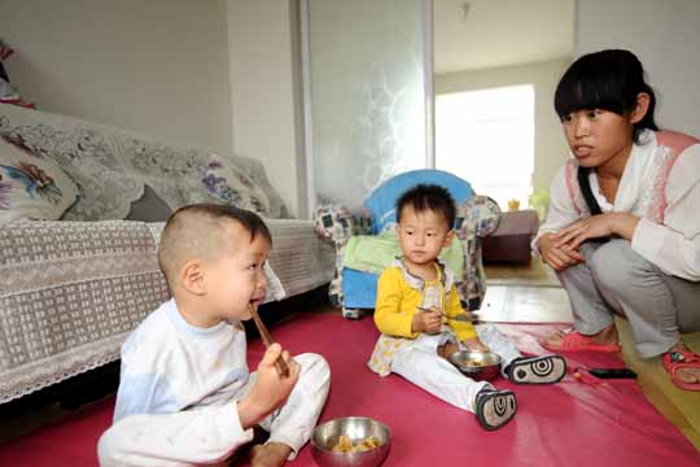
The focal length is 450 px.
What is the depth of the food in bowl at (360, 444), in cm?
89.9
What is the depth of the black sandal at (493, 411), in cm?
101.6
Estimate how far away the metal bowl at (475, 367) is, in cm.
129.2
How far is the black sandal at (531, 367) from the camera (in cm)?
126.0
